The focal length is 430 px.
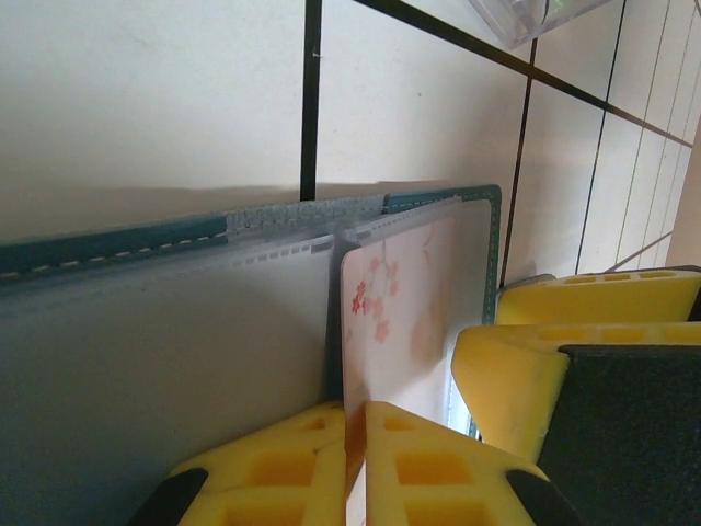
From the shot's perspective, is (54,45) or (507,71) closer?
(54,45)

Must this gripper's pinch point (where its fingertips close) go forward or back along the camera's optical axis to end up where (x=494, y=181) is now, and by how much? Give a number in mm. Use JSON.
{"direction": "forward", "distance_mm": 50}

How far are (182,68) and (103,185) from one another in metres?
0.021

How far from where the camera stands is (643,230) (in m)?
0.372

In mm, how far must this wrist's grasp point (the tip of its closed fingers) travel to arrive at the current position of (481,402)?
38

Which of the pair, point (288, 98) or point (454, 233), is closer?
point (288, 98)

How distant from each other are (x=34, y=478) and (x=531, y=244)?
175mm

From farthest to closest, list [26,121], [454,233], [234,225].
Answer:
[454,233], [234,225], [26,121]

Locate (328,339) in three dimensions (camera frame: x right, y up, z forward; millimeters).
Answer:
(-4, -15, 91)

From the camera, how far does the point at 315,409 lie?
8.6 centimetres

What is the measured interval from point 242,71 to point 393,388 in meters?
0.078

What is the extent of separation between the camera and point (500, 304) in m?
0.165

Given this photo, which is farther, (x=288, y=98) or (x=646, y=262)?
(x=646, y=262)

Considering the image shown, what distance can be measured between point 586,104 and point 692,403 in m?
0.163

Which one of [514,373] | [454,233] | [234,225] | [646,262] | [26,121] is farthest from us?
[646,262]

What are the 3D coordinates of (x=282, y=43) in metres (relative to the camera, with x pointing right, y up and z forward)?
(-0.011, 0.038, 0.074)

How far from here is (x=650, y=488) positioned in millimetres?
82

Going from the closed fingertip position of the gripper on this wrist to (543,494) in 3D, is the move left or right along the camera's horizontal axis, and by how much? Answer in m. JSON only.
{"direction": "right", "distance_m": 0.025}

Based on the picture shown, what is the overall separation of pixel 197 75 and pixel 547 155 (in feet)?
0.494

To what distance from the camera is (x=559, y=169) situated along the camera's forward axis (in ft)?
0.612

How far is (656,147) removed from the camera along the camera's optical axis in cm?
34.1

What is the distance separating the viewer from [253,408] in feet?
0.262

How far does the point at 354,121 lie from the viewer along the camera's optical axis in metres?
0.091

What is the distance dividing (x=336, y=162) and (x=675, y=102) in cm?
39.9

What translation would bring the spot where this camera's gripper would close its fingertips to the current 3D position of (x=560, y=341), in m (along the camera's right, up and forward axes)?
(0.048, 0.017, 0.007)

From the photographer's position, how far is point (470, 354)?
0.116 m

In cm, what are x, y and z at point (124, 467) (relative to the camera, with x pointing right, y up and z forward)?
(-3.4, -3.1, 6.5)
